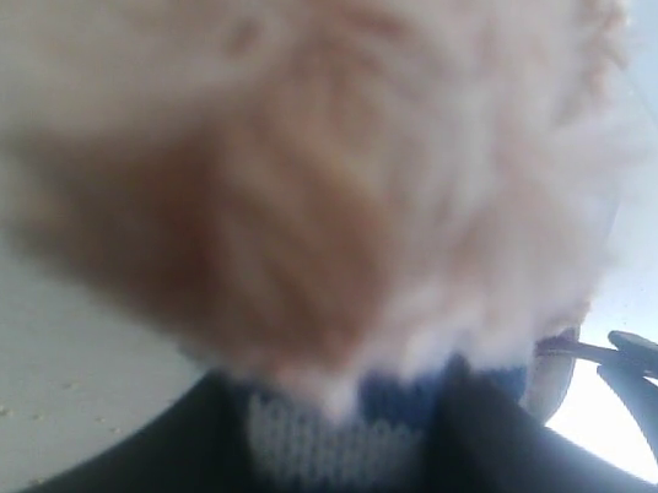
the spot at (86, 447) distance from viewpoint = 18.9 centimeters
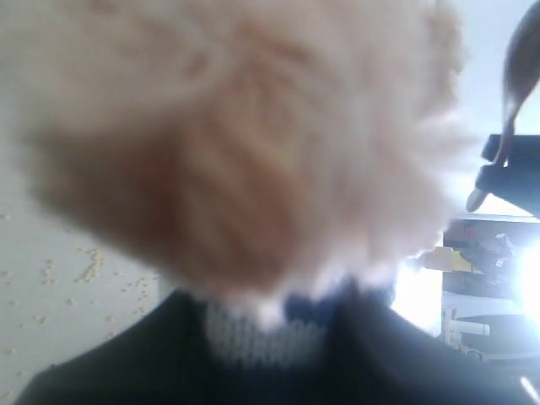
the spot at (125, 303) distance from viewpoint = 21.3 centimeters
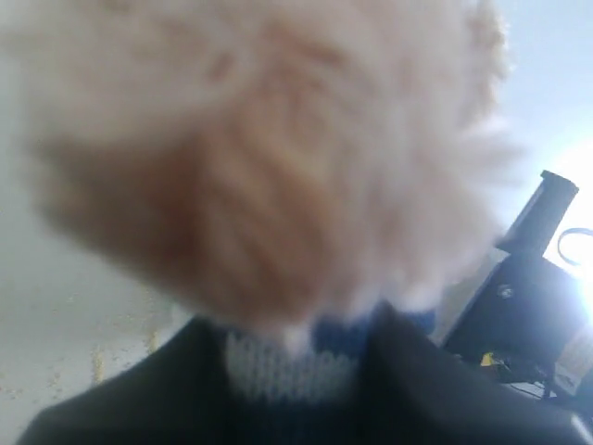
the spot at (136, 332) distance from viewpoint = 28.8 centimeters
